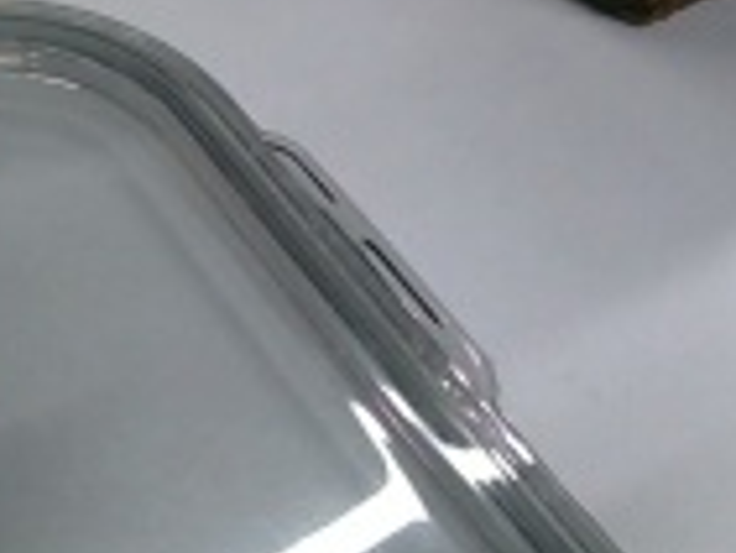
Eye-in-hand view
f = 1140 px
**Question:** Tell me the distance from the viewpoint to the spot at pixel (13, 247). Use a full sentence.
**Answer:** In camera coordinates, the spot at pixel (13, 247) has a depth of 5 inches.

**Question:** The spot at pixel (634, 185) is further than the spot at pixel (122, 508) by how much? Use a full sentence.
**Answer:** The additional distance from the camera to the spot at pixel (634, 185), beyond the spot at pixel (122, 508), is 2 inches.

**Question:** am i right that the spot at pixel (174, 472) is further from camera than the spot at pixel (211, 54)
(Y/N)
**Answer:** N

**Question:** So which is further, the spot at pixel (435, 305) or the spot at pixel (362, 86)? Use a full sentence.
**Answer:** Measured from the camera, the farther of the spot at pixel (435, 305) and the spot at pixel (362, 86) is the spot at pixel (362, 86).

**Question:** For the log: distance between the spot at pixel (634, 185) and the spot at pixel (13, 247)? Use a full sentence.
**Answer:** The 3D distance between the spot at pixel (634, 185) and the spot at pixel (13, 247) comes to 3 inches.

